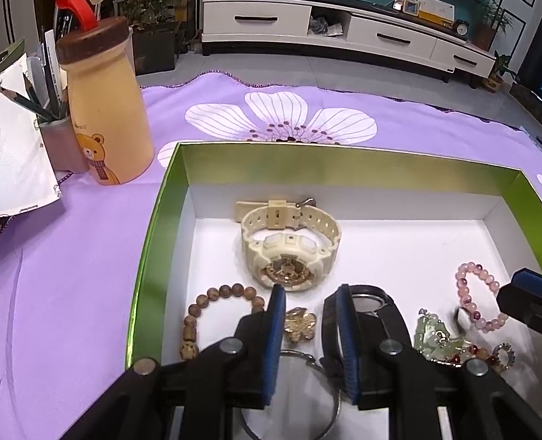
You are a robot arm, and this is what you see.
How far into the scene is the cream bear bottle at pixel (107, 109), counting from the camera?
A. 15.0 inches
B. 3.6 inches
C. 7.4 inches
-> C
Given 10 inches, is point (462, 322) nearer the camera than that?
A. Yes
B. No
-> A
Work out how far the purple flowered cloth at pixel (75, 296) is from the camera's viewpoint.
A. 6.7 inches
B. 3.1 inches
-> A
How far from the camera would you say the green jade charm at pixel (435, 334) is?
A. 9.0 inches
B. 6.3 inches
-> B
Based on this photo, what's the distance between point (129, 340) and the gold brooch at pixel (300, 324)?
A. 2.5 inches
B. 1.5 inches
C. 4.1 inches
-> C
please estimate depth for the cream watch at pixel (288, 244)
A. 13.5 inches
B. 6.2 inches
-> B
The cream bear bottle at pixel (107, 109) from the green jade charm at pixel (435, 334), distance?
A. 19.8 inches
B. 11.6 inches
-> B
depth of the gold brooch at pixel (300, 324)
A. 3.5 inches
B. 6.5 inches
-> B
